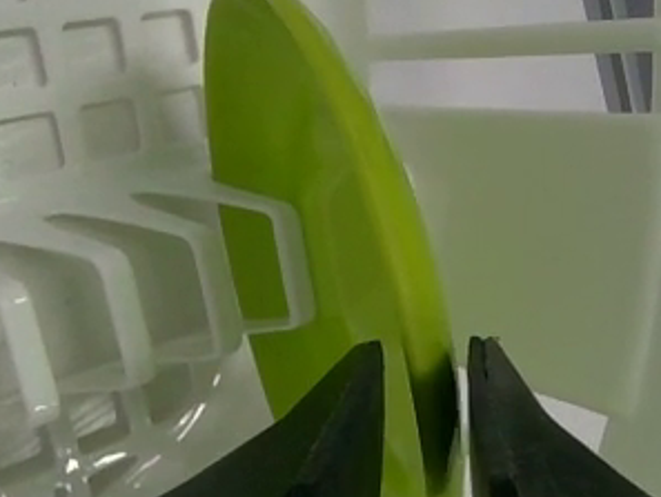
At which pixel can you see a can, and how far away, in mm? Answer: I can't answer that: there isn't a can in the photo.
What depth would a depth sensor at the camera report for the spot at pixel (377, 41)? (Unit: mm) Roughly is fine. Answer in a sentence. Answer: The picture puts the spot at pixel (377, 41) at a depth of 252 mm.
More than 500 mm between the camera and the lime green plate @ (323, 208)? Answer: No
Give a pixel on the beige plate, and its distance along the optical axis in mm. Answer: I can't find the beige plate in this picture.
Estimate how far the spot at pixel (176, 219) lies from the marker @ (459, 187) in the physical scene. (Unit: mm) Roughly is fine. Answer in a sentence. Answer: I don't see a marker.
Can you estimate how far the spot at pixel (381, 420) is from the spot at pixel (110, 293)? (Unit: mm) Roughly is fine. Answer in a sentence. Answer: The spot at pixel (110, 293) and the spot at pixel (381, 420) are 86 mm apart.
